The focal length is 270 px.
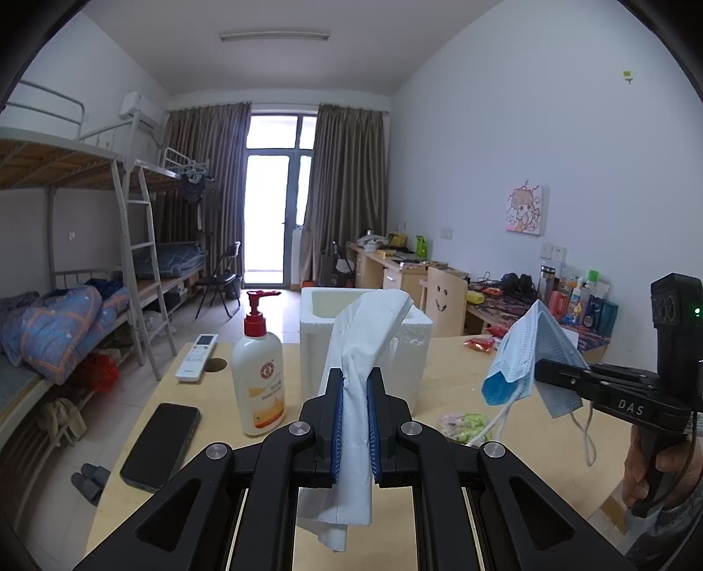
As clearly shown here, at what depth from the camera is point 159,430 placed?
0.277 m

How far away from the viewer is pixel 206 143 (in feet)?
9.342

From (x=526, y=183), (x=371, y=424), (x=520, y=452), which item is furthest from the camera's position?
(x=526, y=183)

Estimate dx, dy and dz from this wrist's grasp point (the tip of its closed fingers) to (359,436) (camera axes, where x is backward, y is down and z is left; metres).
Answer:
(0.036, 0.015, -0.003)

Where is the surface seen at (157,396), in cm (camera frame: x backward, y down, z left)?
(-35.7, 15.6, 33.7)

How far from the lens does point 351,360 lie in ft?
0.378

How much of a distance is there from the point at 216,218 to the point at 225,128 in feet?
4.383

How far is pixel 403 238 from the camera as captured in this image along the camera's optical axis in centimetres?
301.9

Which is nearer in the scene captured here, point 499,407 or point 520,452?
point 520,452

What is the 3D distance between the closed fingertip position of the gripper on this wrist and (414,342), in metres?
0.236

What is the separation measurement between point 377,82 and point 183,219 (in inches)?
131.34

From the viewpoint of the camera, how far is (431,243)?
2499 mm

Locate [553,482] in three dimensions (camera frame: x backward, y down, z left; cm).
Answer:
(-23.3, 24.4, -27.6)

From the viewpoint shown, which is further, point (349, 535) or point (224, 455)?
point (349, 535)

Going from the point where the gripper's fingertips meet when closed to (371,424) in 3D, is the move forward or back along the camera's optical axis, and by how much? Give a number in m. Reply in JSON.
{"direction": "back", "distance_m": 0.043}

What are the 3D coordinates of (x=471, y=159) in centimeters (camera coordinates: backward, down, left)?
(-177.4, -116.1, -93.5)

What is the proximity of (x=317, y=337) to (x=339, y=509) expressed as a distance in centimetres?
25.3

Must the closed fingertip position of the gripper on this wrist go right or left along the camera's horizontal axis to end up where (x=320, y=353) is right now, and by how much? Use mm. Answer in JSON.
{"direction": "left", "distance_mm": 41}

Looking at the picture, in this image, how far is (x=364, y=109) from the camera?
3.221 meters

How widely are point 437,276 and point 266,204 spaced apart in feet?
10.105

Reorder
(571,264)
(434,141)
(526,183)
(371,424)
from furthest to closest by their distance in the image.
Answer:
(434,141)
(526,183)
(571,264)
(371,424)

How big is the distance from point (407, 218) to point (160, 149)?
3.667 meters

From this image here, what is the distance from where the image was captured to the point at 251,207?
11.397ft

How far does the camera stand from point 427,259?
2556 millimetres

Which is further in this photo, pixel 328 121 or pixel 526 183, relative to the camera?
pixel 328 121

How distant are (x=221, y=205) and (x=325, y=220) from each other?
146.9 cm

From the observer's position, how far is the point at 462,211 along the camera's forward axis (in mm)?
1970
